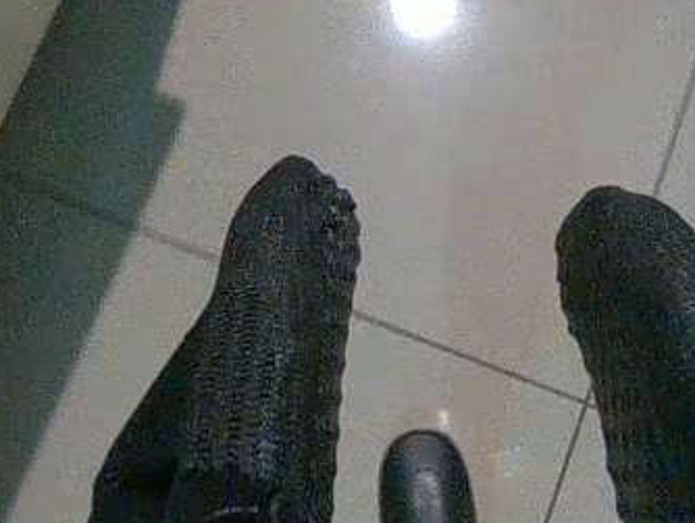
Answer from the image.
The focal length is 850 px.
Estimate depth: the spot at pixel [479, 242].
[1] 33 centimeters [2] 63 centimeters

[2] 63 centimeters

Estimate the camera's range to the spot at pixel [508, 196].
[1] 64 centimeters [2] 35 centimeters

[1] 64 centimeters

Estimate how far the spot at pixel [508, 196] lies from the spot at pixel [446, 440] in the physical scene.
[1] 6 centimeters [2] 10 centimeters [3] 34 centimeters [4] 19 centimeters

[4] 19 centimeters

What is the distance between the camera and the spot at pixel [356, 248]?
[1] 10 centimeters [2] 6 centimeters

[1] 10 centimeters

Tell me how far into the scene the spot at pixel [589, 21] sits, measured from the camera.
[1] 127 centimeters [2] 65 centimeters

[2] 65 centimeters

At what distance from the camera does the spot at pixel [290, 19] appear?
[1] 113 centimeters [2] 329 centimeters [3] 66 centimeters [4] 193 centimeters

[3] 66 centimeters

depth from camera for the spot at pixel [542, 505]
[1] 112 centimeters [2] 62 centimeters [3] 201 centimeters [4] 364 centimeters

[2] 62 centimeters

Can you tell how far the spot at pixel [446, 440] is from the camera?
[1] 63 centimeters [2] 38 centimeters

[1] 63 centimeters

